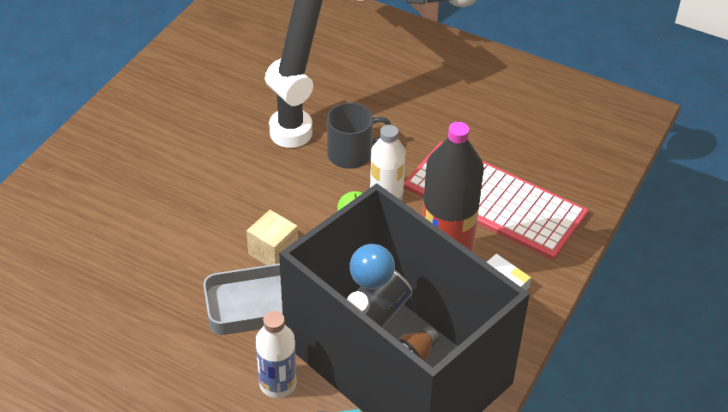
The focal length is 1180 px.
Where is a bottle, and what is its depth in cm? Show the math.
Pixel: (454, 186)
Endpoints: (425, 181), (481, 188)
Span in pixels = √((481 − 425)² + (188 − 181)²) = 56 px
Actual span ≈ 8.6 cm
Depth = focal length × actual span / span in pixels = 1180 × 8.6 / 56 = 181.2 cm
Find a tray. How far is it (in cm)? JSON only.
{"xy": [242, 298], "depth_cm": 191.2}
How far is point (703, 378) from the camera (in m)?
2.58
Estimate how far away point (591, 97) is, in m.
2.26
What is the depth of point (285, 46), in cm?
203.4
